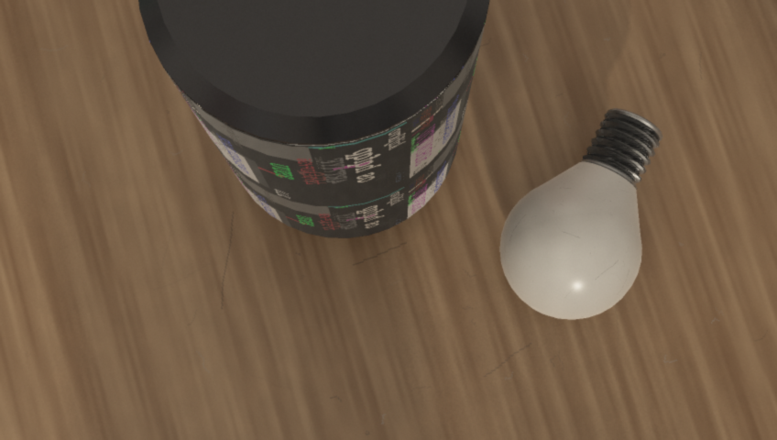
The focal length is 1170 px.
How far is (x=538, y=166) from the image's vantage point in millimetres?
330

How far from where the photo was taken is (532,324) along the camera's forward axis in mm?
323

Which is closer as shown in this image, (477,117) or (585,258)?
(585,258)

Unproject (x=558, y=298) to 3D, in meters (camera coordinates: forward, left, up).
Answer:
(0.294, -0.043, -0.020)

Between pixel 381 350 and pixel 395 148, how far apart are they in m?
0.10

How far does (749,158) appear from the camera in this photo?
0.33 metres

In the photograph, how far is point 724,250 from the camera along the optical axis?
12.82 inches

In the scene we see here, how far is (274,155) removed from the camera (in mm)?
224

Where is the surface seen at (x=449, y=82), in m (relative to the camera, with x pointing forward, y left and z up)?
(0.212, -0.011, 0.025)

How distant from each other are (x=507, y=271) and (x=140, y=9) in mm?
128

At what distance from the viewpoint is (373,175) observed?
0.25 meters

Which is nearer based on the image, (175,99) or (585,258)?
(585,258)

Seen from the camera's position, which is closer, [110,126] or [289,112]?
[289,112]

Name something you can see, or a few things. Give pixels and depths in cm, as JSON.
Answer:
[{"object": "bulb", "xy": [583, 225], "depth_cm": 29.0}]

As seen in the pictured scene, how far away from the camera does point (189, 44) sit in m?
0.21

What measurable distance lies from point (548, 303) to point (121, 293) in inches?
4.66

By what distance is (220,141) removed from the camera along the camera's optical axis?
0.24m

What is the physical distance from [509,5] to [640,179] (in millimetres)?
67
